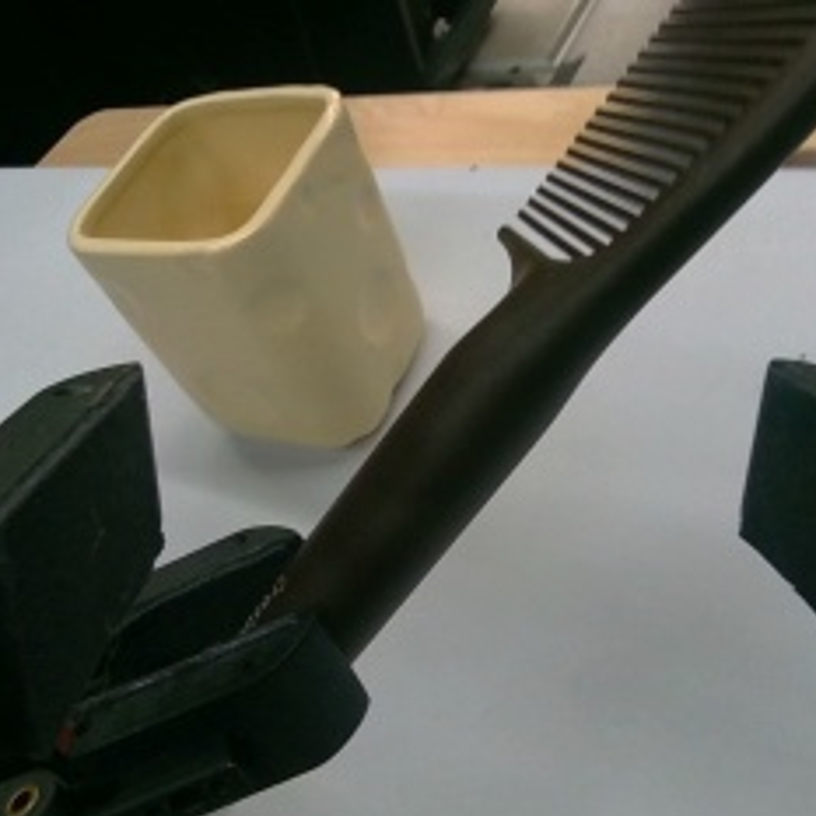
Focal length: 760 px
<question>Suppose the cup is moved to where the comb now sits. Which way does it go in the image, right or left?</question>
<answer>right</answer>
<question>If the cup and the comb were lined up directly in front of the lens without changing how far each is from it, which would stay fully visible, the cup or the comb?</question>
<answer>the comb</answer>
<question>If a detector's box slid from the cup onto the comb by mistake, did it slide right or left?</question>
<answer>right</answer>
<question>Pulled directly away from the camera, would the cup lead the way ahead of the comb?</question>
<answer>yes</answer>
